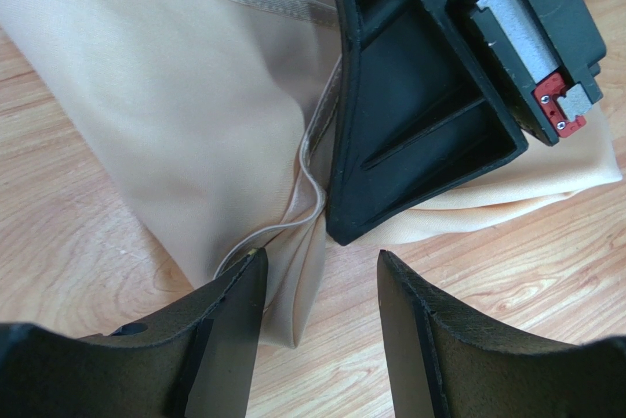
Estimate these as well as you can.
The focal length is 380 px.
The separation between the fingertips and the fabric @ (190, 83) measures 0.087 m.
